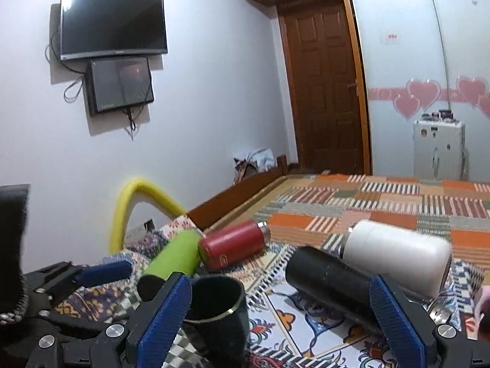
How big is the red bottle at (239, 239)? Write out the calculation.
Real size ≈ 13.1 cm
Edge pixels: (201, 257), (268, 227)
Size in the image = √((268 - 201)² + (257 - 227)²) = 73 px
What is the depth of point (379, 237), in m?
0.316
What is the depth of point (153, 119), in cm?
143.0
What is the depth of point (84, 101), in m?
1.004
